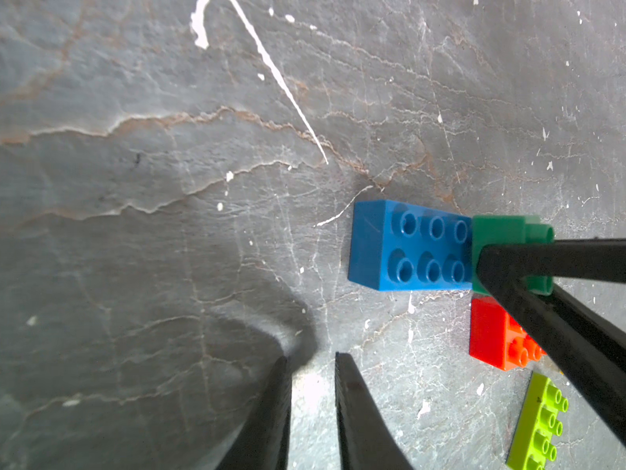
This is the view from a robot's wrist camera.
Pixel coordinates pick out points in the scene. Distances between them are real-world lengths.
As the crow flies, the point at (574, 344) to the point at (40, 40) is 0.162 m.
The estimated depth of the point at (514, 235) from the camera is 0.096 m.
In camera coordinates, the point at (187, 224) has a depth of 0.081 m.
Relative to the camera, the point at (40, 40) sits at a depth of 0.063 m.
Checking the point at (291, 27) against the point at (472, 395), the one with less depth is the point at (291, 27).
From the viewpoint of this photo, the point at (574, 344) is 0.077 m away.
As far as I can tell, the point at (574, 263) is 0.077 m from the camera.
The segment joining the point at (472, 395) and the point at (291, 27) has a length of 0.204 m.
